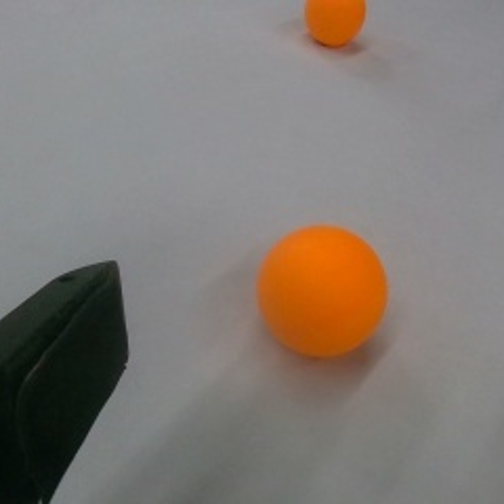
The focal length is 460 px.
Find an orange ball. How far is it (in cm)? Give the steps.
Position in the image: (322, 278)
Opposite edges: (322, 225), (322, 355)
Size in pixels = 355 - 225 = 130 px
Real size: about 3.8 cm
Depth = focal length * real size / size in pixels = 460 * 3.8 / 130 = 13.4 cm
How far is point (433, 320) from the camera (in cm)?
16.7
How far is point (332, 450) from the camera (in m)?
0.13
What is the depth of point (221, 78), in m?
0.26
